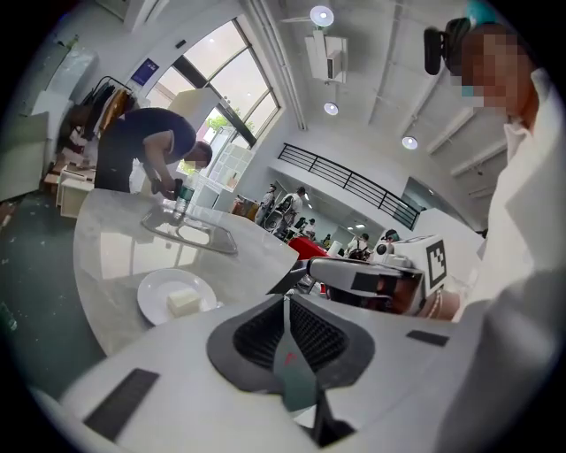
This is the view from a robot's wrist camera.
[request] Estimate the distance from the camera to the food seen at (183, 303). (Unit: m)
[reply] 0.2
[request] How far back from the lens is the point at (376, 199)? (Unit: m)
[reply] 4.2
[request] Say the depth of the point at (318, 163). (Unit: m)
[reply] 4.8
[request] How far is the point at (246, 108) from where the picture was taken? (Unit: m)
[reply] 3.1
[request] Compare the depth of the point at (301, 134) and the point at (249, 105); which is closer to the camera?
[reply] point at (249, 105)
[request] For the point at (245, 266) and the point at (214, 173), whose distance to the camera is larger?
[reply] point at (214, 173)
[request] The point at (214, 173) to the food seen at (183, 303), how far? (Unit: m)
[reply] 3.7
